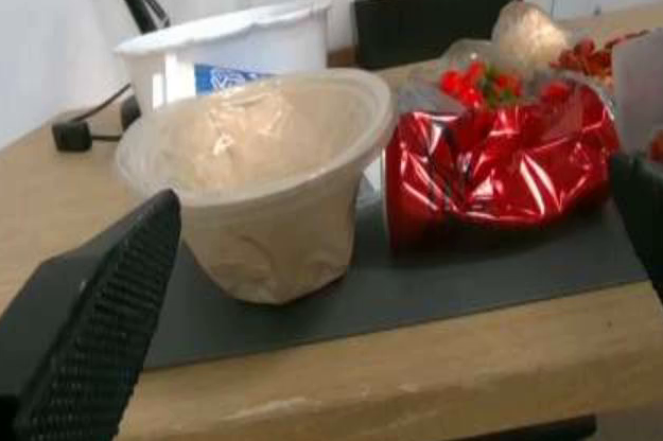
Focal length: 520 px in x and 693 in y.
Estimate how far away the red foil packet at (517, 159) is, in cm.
26.7
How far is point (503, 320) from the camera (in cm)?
22.3
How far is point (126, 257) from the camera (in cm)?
9.2
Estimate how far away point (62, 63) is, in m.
0.812
